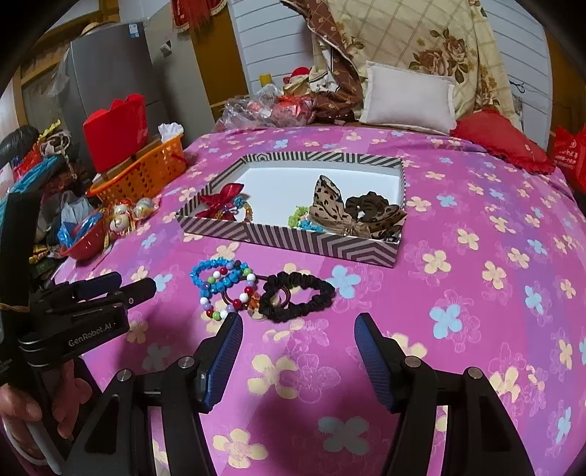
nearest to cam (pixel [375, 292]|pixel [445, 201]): pixel [375, 292]
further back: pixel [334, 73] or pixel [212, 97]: pixel [212, 97]
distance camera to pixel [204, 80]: 105.1 centimetres
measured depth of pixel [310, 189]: 36.4 centimetres
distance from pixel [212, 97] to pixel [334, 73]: 88.2 centimetres
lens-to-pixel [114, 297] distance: 12.4 centimetres
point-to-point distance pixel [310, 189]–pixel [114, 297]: 32.1 centimetres
